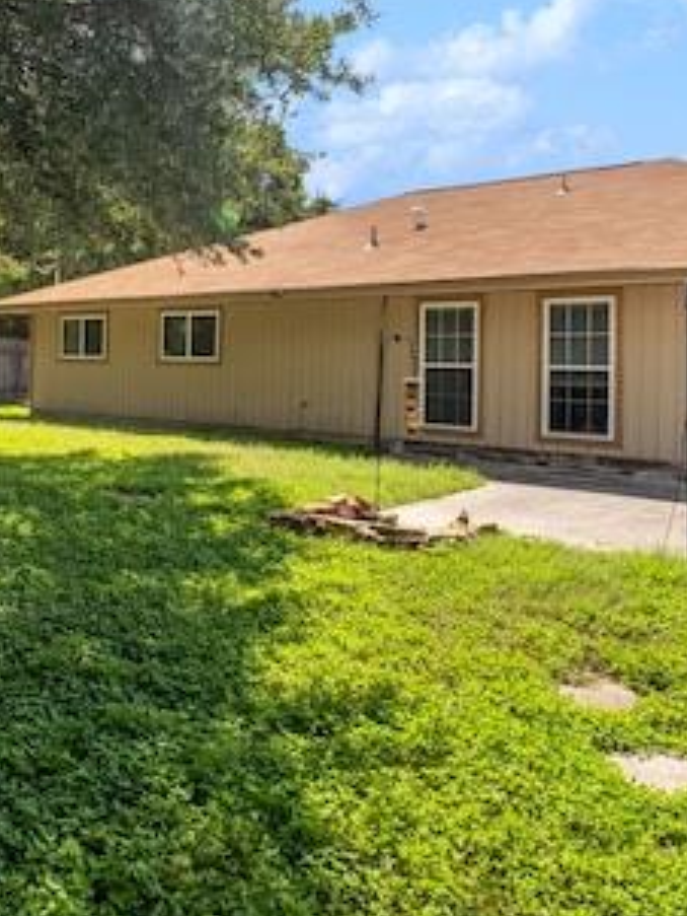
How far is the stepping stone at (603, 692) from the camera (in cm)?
395.7
